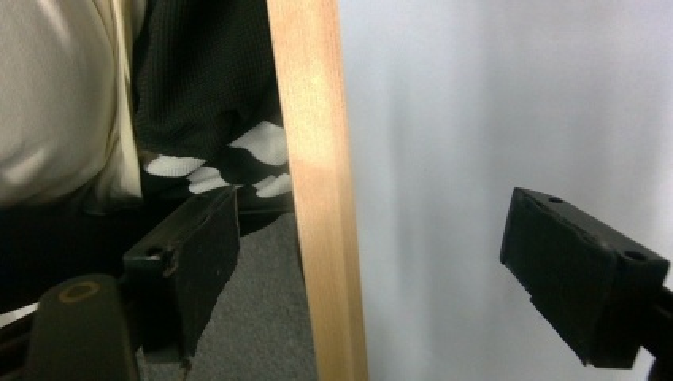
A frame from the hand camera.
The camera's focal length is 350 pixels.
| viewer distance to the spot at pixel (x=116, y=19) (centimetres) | 19.5 |
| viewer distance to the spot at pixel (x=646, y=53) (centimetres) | 14.0 |
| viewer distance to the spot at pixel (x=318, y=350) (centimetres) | 21.1 |
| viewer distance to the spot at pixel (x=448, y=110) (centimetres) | 15.6 |
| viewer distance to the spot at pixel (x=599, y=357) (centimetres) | 6.8 |
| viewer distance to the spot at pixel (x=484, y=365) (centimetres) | 18.2 |
